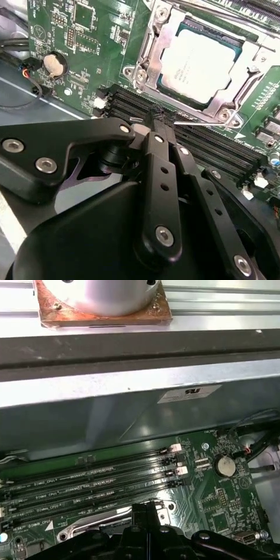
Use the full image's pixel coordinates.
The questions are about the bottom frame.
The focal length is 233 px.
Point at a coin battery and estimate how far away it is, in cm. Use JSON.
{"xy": [224, 465], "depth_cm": 22.7}
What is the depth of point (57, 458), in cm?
19.6
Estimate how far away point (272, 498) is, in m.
0.25
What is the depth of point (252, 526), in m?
0.22
